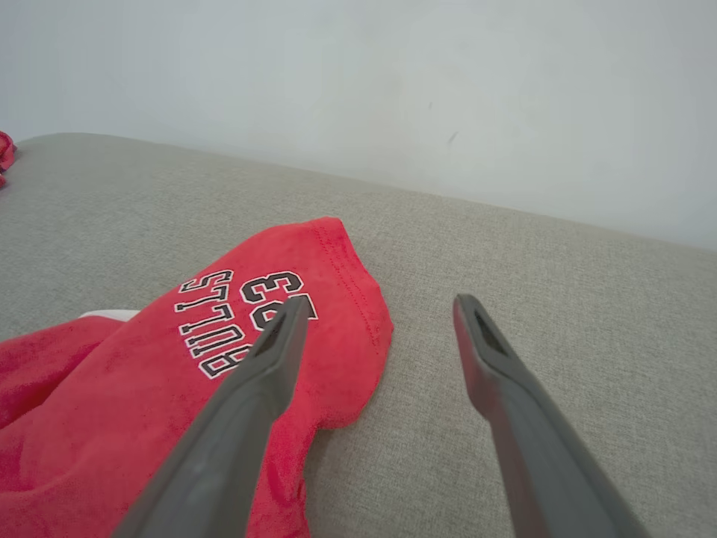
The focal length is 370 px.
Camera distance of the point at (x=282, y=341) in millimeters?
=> 93 mm
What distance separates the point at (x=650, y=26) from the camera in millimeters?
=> 329 mm
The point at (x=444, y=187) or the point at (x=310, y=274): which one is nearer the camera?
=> the point at (x=310, y=274)
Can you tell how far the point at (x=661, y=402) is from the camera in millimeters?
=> 176 mm
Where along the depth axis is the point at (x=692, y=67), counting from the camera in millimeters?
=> 328 mm
